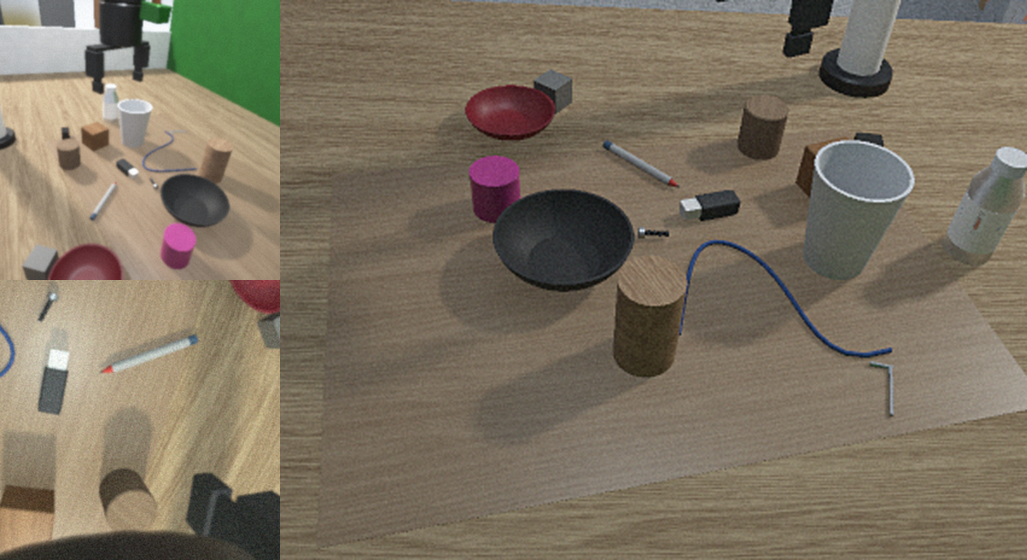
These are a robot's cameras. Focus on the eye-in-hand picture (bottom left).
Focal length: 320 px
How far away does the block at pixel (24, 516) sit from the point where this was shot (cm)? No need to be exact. 26 centimetres.
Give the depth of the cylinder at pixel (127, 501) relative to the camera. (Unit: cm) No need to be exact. 28 centimetres.
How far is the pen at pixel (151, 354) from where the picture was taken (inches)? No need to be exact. 12 inches.
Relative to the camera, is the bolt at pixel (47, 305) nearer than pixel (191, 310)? Yes.
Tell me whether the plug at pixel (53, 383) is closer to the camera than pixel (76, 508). Yes.
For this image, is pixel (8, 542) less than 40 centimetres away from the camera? Yes.
